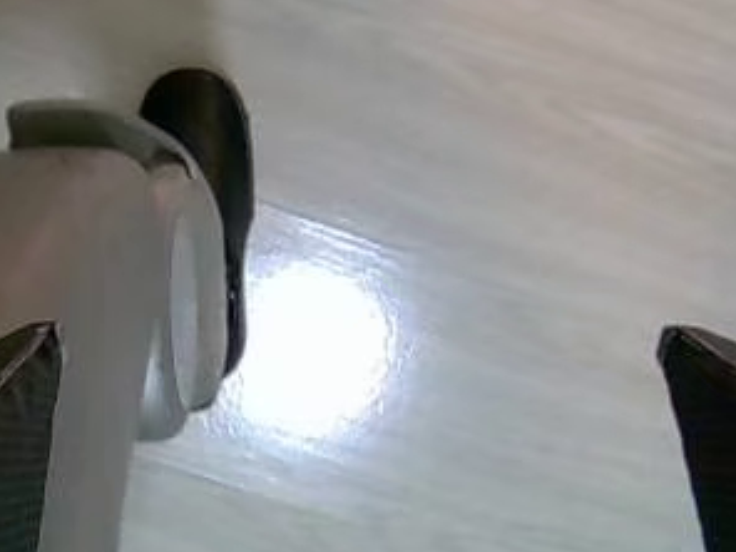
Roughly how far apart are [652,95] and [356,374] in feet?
0.784

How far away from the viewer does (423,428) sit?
0.635 metres

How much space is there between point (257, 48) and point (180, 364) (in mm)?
276

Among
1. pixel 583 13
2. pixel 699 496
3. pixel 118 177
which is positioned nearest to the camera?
pixel 699 496

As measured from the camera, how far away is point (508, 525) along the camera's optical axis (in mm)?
662

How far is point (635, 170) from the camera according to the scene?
605mm

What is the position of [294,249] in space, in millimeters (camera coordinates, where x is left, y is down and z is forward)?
(45, -16, 592)

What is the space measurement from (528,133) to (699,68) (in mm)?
105

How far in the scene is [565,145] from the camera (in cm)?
59.6

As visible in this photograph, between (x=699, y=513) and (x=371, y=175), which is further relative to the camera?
(x=371, y=175)

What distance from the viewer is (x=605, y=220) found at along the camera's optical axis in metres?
0.610

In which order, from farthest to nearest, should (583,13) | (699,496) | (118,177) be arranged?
(583,13) > (118,177) > (699,496)

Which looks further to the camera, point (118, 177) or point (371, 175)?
point (371, 175)

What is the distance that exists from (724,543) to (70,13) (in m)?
0.510

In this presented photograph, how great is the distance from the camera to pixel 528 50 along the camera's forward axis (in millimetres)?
579

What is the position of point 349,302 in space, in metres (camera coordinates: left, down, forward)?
(0.013, 0.015, 0.607)

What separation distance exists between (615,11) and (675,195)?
115 mm

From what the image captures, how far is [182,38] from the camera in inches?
21.75

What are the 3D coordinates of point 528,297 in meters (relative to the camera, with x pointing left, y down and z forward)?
(-0.094, 0.012, 0.618)

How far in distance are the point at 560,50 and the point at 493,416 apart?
225 millimetres

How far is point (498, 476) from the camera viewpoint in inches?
25.62

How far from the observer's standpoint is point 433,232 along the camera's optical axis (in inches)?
23.60

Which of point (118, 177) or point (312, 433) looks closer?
point (118, 177)
